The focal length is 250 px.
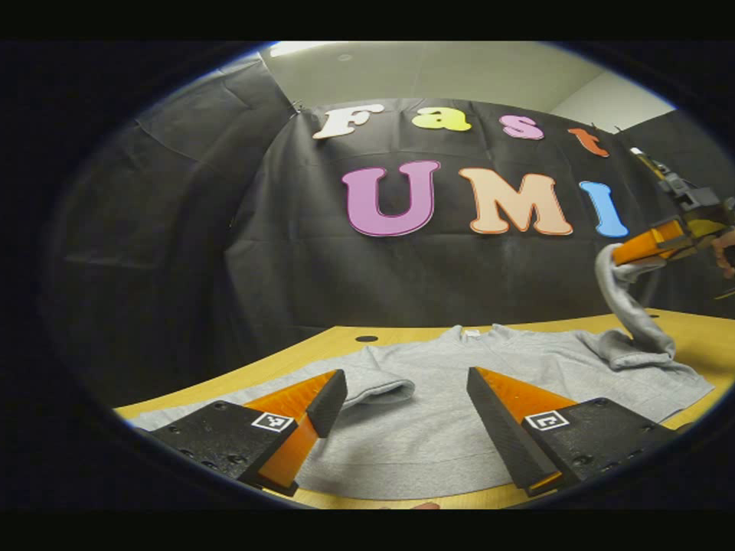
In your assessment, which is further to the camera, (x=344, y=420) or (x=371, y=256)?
(x=371, y=256)

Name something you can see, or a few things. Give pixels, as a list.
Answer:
- wooden table (716, 330)
- black cloth wall (171, 252)

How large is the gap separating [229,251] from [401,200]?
1.923 feet

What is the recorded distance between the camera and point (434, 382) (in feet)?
0.85

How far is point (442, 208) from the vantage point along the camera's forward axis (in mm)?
670

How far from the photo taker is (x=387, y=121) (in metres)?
0.73

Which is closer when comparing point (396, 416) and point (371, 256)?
point (396, 416)

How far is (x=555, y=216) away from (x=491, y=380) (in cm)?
77.1

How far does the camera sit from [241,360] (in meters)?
0.74

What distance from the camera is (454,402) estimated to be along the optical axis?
199 millimetres

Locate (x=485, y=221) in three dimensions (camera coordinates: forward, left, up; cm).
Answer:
(63.8, -33.9, 18.3)

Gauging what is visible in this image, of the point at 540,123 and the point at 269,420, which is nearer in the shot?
the point at 269,420

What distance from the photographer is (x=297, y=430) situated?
0.247 ft

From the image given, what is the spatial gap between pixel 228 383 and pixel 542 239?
0.85 meters

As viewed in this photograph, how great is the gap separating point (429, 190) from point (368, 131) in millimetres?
358

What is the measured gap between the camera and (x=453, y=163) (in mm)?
676

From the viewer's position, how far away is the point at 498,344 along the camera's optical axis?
1.214 feet

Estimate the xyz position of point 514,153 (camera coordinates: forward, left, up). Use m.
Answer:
(0.642, -0.491, 0.498)
